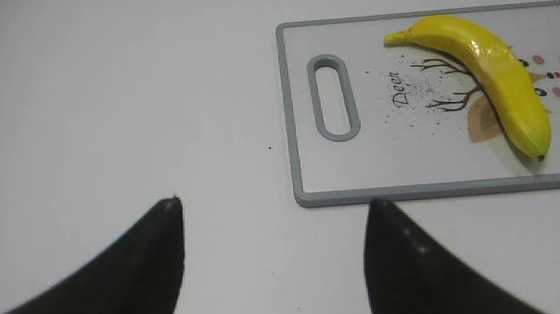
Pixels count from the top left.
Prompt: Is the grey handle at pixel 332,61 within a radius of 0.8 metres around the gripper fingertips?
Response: yes

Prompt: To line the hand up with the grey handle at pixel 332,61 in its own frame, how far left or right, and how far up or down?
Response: right 0.064 metres, then down 0.043 metres

